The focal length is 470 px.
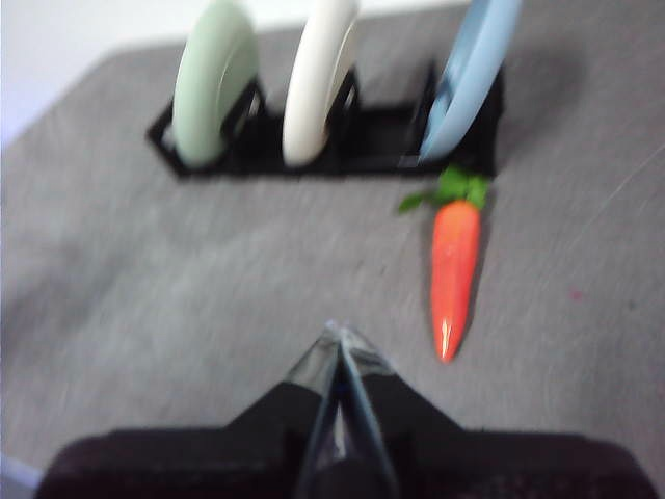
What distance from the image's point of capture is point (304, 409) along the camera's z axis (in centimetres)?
8.6

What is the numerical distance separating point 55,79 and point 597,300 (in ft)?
3.767

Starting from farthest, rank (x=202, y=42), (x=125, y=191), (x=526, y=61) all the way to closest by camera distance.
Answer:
(x=125, y=191) → (x=526, y=61) → (x=202, y=42)

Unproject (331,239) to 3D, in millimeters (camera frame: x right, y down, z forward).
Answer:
(-9, -8, 470)

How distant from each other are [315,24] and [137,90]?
1.811 ft

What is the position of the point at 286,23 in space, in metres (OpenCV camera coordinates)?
(-0.095, -0.393, 0.823)

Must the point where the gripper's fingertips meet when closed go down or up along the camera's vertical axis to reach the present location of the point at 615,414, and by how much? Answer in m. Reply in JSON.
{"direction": "down", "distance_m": 0.083}

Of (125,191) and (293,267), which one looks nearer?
(293,267)

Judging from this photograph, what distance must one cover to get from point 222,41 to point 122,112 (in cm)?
41.0

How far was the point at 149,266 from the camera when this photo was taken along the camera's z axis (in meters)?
0.519

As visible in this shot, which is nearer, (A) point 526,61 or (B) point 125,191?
(A) point 526,61

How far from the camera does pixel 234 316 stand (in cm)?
44.2

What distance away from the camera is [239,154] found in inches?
22.19

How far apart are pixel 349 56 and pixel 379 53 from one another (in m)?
0.188

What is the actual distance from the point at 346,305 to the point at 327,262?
0.055m

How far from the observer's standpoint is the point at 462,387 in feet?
1.130

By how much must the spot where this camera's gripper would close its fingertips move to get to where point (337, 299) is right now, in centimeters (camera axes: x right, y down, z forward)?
(-0.3, 2.1, 29.0)

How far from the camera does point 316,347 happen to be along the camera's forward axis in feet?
0.378

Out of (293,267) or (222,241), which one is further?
(222,241)

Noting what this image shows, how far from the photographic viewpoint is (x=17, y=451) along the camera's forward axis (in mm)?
415

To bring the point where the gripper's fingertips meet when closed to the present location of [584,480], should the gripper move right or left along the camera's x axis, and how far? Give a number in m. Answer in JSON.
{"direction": "right", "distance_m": 0.028}

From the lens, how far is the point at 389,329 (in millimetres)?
391

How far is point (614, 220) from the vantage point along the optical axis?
15.52 inches

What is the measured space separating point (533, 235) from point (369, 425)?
1.197 feet

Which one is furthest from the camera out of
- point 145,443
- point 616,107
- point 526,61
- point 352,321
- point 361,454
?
point 526,61

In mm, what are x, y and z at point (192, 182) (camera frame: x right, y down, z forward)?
(-189, -84, 598)

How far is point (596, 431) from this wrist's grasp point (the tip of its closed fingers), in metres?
0.254
